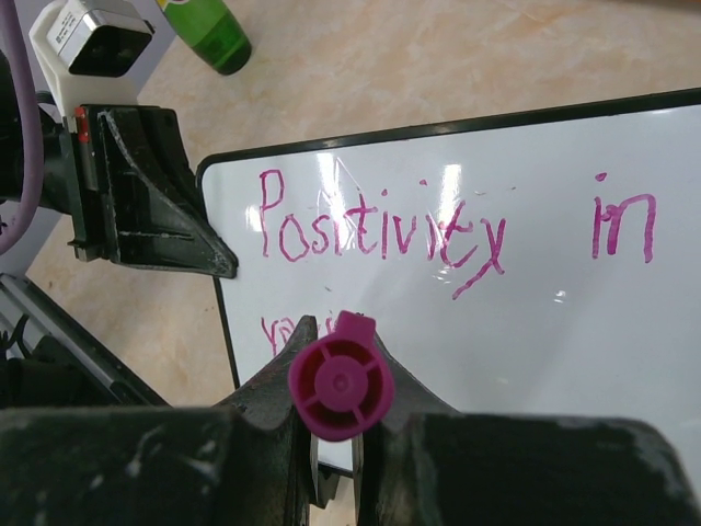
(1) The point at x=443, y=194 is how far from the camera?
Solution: 19.7 cm
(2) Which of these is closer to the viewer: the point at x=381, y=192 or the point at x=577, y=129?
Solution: the point at x=577, y=129
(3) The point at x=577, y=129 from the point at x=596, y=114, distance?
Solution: 0.8 cm
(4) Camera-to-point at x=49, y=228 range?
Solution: 66.1 cm
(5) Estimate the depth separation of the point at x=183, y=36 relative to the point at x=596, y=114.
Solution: 35.2 cm
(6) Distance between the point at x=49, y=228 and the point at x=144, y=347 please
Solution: 36.3 cm
